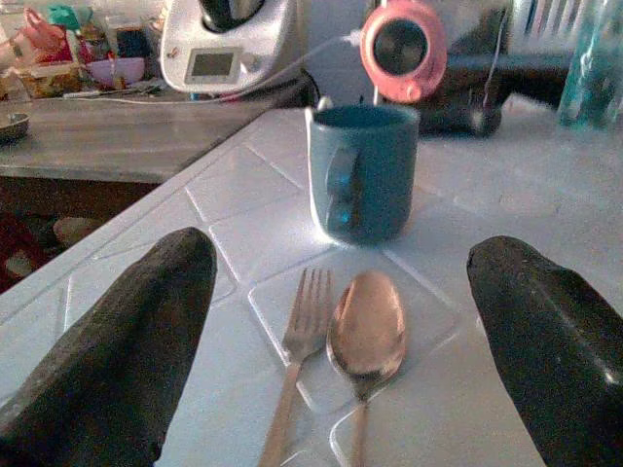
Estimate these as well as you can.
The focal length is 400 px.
If you measured straight from the point at <51, 121> to the point at <528, 246> with a ruler, what would you get (inches)? Answer in a sentence. Answer: The estimated distance from the point at <528, 246> to the point at <51, 121> is 35.0 inches.
Give a pixel on the spoon, and its distance along the optical axis in inches. Answer: <366, 335>, 7.7 inches
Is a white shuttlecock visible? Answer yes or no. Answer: no
I need to know which of the point at <243, 161> and the point at <565, 288> is farther from the camera. Answer in a sentence. Answer: When the point at <243, 161> and the point at <565, 288> are compared by camera distance, the farther is the point at <243, 161>.
